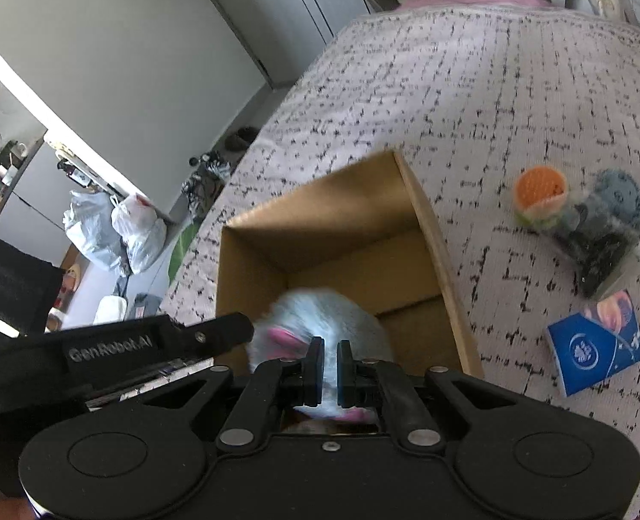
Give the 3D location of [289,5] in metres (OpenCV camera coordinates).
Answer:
(-0.145, -1.118, 1.064)

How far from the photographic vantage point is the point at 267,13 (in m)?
1.139

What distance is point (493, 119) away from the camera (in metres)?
0.288

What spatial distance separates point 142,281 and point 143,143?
1.945 feet

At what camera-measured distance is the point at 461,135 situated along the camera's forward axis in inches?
11.81

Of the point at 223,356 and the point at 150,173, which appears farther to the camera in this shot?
the point at 150,173

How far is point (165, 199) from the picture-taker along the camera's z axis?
1264 mm

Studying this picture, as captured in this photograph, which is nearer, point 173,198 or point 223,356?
point 223,356

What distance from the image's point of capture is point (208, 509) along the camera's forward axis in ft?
0.118

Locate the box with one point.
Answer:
[424, 209]

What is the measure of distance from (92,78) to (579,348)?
1444mm

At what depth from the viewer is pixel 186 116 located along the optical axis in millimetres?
1241

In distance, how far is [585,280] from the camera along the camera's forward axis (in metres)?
0.169

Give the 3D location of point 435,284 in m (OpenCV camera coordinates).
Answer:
(0.090, 0.019, 0.236)

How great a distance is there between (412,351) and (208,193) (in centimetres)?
120.0

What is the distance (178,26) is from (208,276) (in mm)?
1367

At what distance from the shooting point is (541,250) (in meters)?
0.208

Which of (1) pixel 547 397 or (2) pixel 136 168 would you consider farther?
(2) pixel 136 168
